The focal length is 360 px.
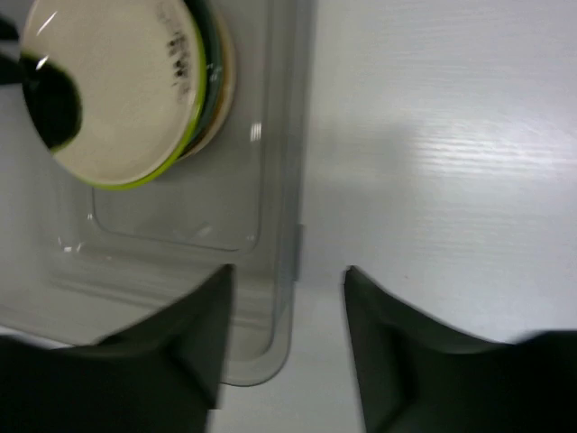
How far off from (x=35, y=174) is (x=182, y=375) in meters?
0.397

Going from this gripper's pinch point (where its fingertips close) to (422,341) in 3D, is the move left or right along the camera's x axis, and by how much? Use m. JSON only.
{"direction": "right", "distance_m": 0.028}

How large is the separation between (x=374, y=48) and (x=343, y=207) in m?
0.123

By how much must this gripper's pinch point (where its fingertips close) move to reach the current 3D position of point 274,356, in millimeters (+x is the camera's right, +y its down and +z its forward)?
(-11, 69, 87)

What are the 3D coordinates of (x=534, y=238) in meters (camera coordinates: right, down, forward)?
(0.175, 0.013, 0.257)

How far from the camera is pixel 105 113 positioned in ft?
0.850

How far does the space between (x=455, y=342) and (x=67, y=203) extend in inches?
15.89

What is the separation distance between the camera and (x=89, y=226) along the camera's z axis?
14.35 inches

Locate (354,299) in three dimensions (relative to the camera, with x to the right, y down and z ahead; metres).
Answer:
(0.019, 0.025, 0.116)

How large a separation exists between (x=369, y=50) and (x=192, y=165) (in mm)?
176

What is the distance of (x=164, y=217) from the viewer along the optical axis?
338 mm

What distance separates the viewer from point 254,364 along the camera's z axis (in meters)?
0.244

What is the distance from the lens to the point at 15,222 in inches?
15.39

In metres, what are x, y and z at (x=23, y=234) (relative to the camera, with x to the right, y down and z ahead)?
(-0.302, 0.015, 0.391)

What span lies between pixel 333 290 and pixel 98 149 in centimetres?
21.6

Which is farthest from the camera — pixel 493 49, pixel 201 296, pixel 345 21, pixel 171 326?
pixel 345 21

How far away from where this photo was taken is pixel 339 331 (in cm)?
31.1

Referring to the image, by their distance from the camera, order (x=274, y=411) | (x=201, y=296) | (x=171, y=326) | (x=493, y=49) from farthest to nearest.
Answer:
(x=274, y=411) > (x=493, y=49) > (x=201, y=296) > (x=171, y=326)

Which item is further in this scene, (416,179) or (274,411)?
(274,411)

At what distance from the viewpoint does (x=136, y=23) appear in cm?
24.0

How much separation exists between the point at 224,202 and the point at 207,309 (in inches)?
8.95

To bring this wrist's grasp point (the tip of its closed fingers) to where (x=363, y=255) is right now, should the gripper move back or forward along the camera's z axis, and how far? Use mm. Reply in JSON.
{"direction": "forward", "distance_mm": 144}

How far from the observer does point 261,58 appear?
0.285 meters

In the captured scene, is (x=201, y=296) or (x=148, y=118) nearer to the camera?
(x=201, y=296)

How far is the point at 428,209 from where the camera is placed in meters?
0.273

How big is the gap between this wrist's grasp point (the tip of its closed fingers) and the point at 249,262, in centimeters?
17.8

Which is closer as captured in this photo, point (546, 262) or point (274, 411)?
point (546, 262)
